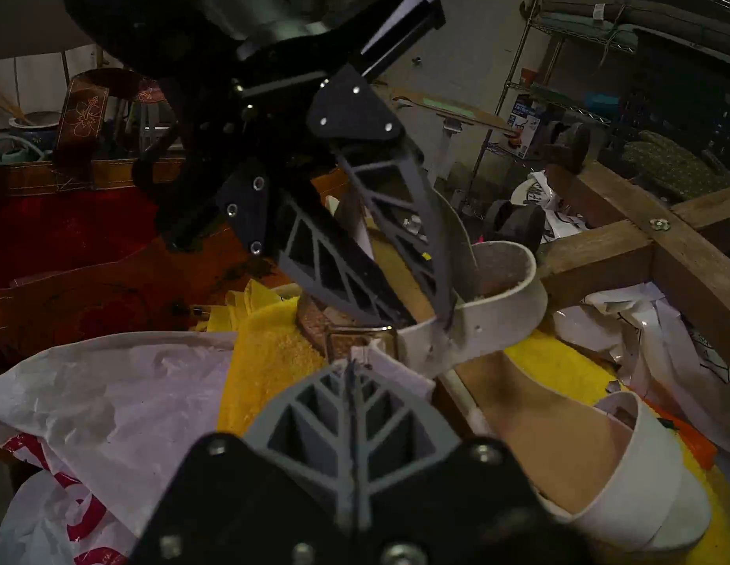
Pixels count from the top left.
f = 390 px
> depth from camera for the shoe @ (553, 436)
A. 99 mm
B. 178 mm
B
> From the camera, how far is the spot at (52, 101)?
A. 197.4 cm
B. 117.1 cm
A
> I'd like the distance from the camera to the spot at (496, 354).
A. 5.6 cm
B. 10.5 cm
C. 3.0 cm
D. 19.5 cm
D
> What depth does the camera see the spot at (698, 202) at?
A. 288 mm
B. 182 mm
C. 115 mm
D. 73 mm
A
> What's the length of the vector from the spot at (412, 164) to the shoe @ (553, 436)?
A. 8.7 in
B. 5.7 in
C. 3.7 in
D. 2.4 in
B
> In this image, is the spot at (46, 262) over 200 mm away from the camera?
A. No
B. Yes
B
